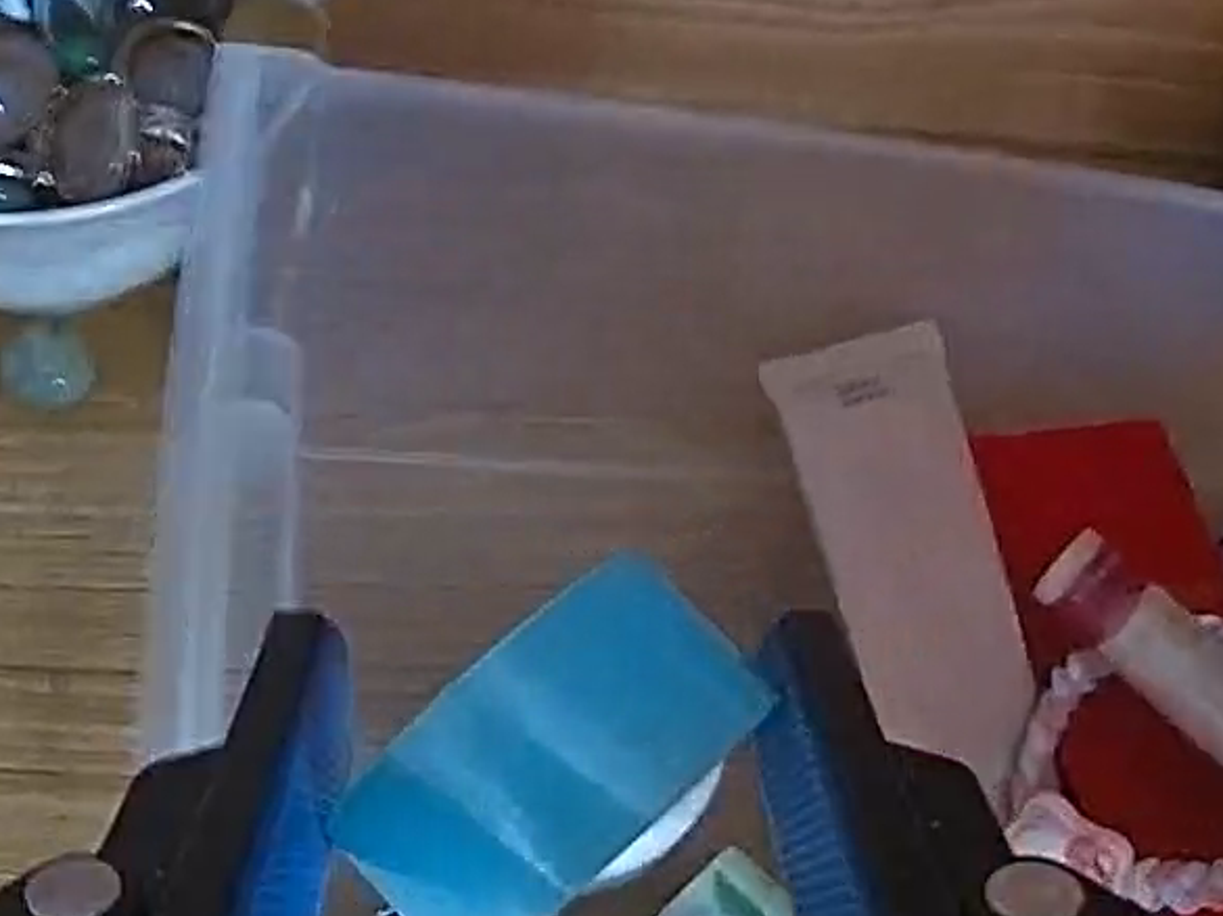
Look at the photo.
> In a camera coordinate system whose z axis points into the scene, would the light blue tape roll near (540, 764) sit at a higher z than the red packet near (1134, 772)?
no
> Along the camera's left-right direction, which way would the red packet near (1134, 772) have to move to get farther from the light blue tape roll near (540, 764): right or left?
right
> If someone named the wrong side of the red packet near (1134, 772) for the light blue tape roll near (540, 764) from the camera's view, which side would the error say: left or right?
right
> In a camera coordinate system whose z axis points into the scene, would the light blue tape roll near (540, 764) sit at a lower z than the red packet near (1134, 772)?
yes
